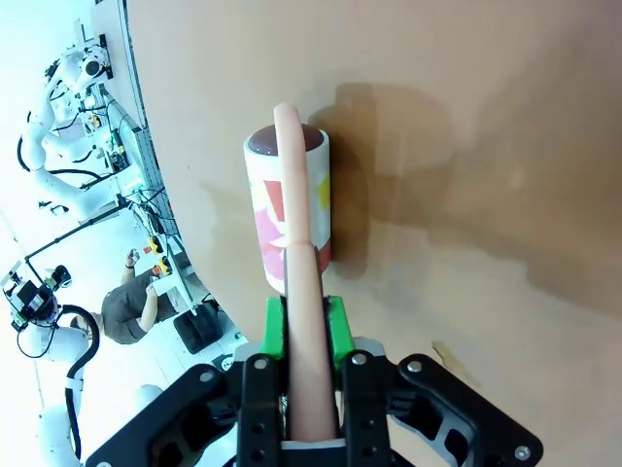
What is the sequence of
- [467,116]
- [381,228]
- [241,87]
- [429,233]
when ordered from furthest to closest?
[241,87]
[381,228]
[429,233]
[467,116]

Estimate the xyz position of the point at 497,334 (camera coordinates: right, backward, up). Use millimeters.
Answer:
(92, -155, -47)

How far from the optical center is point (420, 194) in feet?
0.534

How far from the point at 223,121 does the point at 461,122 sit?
0.234 meters

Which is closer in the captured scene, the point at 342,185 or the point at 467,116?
the point at 467,116

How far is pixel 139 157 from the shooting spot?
1.398 meters

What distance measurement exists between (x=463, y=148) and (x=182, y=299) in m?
2.208

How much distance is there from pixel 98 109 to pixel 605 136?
11.305ft

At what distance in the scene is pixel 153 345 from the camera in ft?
11.295

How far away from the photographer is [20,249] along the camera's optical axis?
3.588 metres

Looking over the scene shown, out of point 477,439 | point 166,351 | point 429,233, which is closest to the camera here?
point 477,439

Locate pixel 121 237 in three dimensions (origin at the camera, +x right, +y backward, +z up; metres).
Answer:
(-2.333, -3.901, 0.019)

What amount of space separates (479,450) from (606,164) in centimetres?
9.7

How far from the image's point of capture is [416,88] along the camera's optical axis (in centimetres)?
13.7

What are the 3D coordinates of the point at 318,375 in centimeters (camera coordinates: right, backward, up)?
(0.2, -11.5, -4.6)

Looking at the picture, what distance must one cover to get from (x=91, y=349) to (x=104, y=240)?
3732mm

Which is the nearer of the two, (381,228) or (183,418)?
(183,418)

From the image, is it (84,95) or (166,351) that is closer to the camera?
(84,95)

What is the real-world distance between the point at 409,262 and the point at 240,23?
0.646ft

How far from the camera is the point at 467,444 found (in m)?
0.079

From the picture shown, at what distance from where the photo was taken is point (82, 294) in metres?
3.716

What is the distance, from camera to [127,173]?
145.4 cm

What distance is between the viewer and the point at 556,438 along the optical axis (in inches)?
5.47
